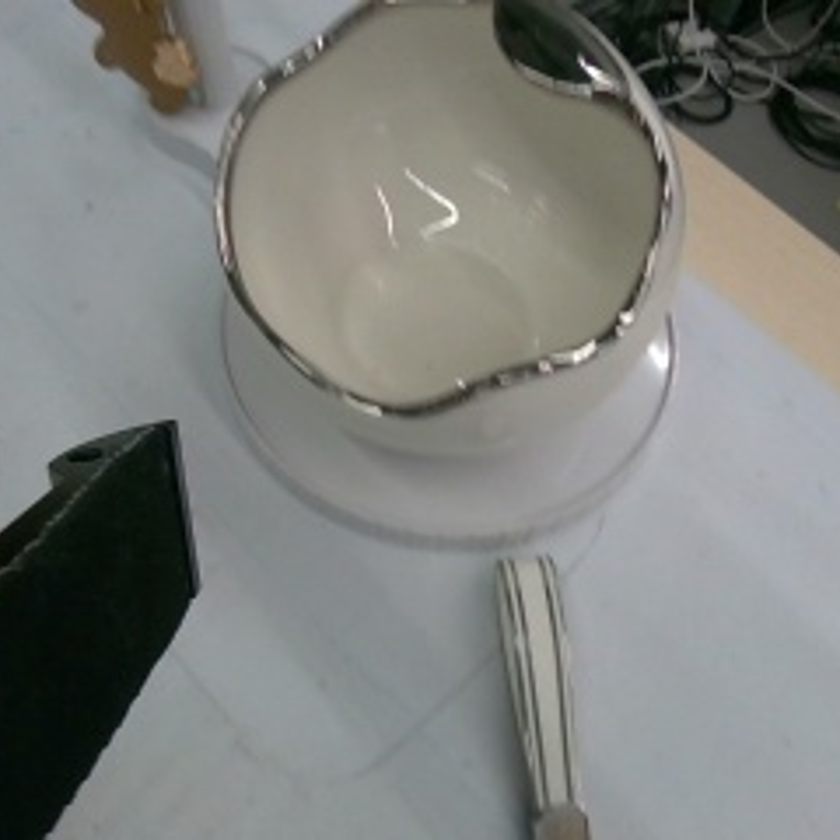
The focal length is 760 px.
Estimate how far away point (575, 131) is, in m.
0.21
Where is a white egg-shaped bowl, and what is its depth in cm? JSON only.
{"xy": [449, 204], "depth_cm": 27.4}
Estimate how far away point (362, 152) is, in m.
0.25
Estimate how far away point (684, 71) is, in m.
1.30
